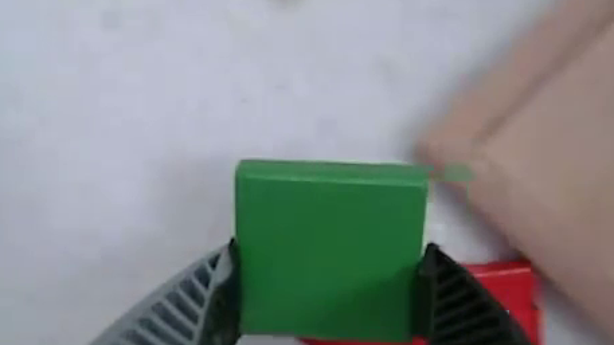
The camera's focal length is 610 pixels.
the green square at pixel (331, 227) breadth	3.5 cm
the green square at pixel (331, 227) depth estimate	11.5 cm
